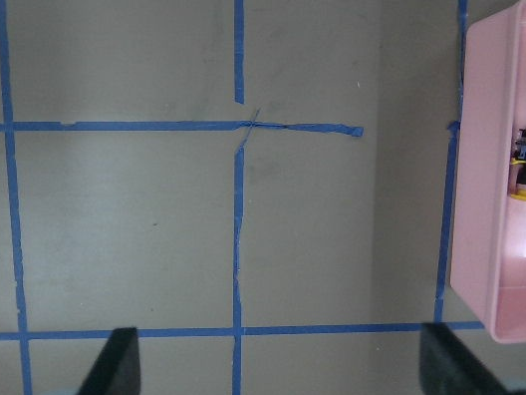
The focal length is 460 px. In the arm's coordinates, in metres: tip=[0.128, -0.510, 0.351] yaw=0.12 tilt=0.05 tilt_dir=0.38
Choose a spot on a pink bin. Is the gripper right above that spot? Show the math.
Pink bin: at (493, 286)
Going straight down, the gripper lands at: (239, 188)
Error right in the image: about 0.233 m
Error up in the image: about -0.087 m
Image right, in the arm's axes = (cos(yaw), sin(yaw)) = (cos(0.12), sin(0.12)) = (0.993, 0.120)
Image up, in the arm's axes = (-sin(yaw), cos(yaw)) = (-0.120, 0.993)
Move = error right * image right + error up * image up = 0.233 * (0.993, 0.120) + (-0.087) * (-0.120, 0.993) = (0.242, -0.058) m
Goal = tip + move = (0.128, -0.510) + (0.242, -0.058) = (0.370, -0.568) m
Distance to move = sqrt(0.242^2 + (-0.058)^2) = 0.249 m
Lined up (within 0.02 m)? 0.249 >= 0.02, so no
